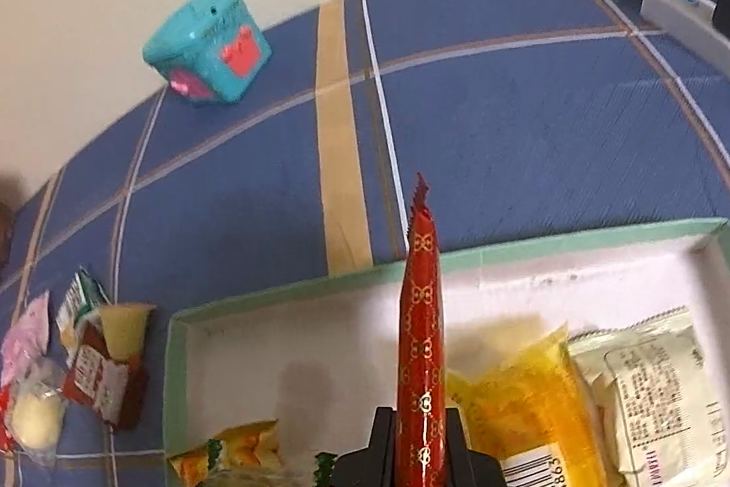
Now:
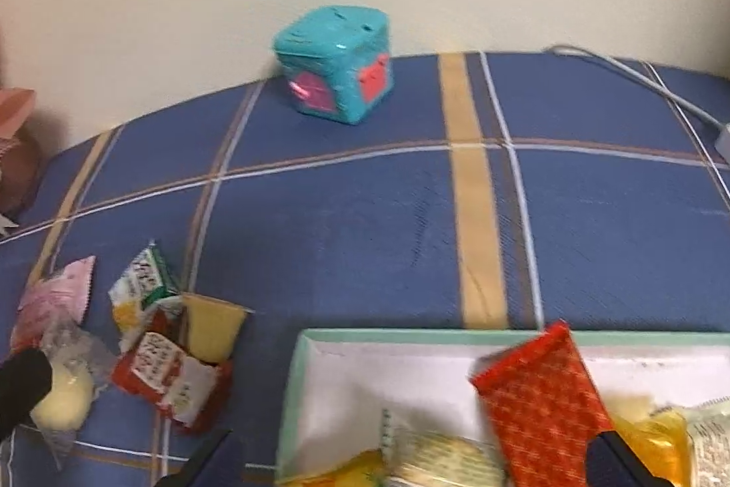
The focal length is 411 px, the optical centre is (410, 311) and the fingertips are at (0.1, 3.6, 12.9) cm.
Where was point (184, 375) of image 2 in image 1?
[104, 378]
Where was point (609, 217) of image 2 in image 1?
[493, 115]
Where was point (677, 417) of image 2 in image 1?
[594, 346]
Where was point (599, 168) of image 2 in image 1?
[486, 67]
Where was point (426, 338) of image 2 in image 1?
[286, 296]
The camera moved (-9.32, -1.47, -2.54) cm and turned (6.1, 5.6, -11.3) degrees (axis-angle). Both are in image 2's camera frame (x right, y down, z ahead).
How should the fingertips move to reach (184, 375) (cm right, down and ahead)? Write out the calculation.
Match in image 1: (104, 378)
Lens distortion: too large to triangulate
Depth ≈ 21.3 cm
Right of the camera ≈ -13.3 cm
Down from the camera ≈ 3.7 cm
Offset = (right, down, depth) − fingertips = (-13.3, 3.7, 21.3) − (0.1, 3.6, 12.9) = (-13.4, 0.1, 8.4) cm
Between the fingers? no
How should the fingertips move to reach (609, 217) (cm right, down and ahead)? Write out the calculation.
Match in image 1: (493, 115)
Lens distortion: too large to triangulate
Depth ≈ 26.0 cm
Right of the camera ≈ 14.0 cm
Down from the camera ≈ -6.7 cm
Offset = (right, down, depth) − fingertips = (14.0, -6.7, 26.0) − (0.1, 3.6, 12.9) = (13.9, -10.3, 13.1) cm
Between the fingers? no
